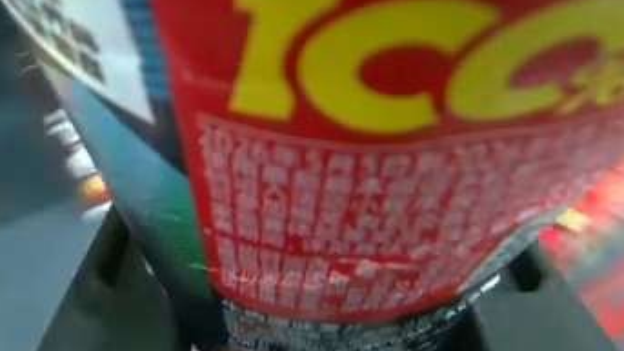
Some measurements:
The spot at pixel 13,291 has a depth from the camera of 399mm.
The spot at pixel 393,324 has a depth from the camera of 72mm.
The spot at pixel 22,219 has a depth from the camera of 438mm.
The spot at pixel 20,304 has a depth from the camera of 393mm.
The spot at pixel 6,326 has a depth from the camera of 382mm.
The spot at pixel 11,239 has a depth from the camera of 427mm.
